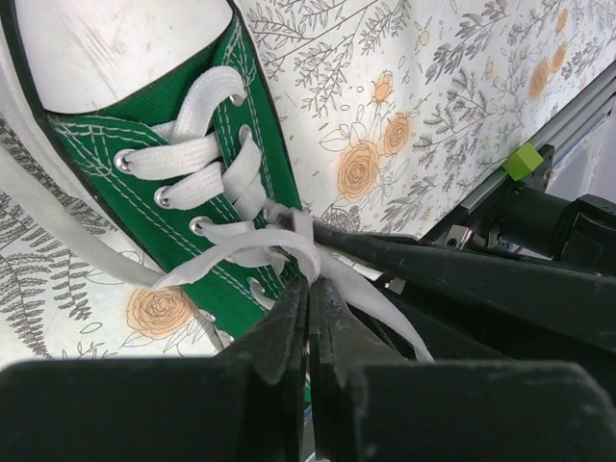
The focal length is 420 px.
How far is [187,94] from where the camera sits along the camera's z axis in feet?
0.455

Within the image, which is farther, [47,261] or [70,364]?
[47,261]

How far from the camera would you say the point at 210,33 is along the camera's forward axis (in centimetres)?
14.1

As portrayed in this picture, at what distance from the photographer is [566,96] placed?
1.550ft

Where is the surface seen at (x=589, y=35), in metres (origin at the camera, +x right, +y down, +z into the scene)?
(0.314, -0.219, 0.450)

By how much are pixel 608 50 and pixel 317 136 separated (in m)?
0.491

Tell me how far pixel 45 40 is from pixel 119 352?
0.152m

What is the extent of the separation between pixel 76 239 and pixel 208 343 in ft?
0.345

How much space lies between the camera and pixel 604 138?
2.082 ft

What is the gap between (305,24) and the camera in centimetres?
21.0

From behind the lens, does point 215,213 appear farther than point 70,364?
Yes

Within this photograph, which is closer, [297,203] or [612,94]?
[297,203]

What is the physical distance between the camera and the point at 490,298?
0.137 m

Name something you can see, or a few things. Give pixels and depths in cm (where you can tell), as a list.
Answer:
- shoe (190,155): 13.9 cm
- white lace (251,256)

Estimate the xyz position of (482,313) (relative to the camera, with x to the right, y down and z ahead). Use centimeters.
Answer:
(6.4, 3.0, 14.8)

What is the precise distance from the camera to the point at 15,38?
11.2cm

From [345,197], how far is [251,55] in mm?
134

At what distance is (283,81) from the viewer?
8.39 inches
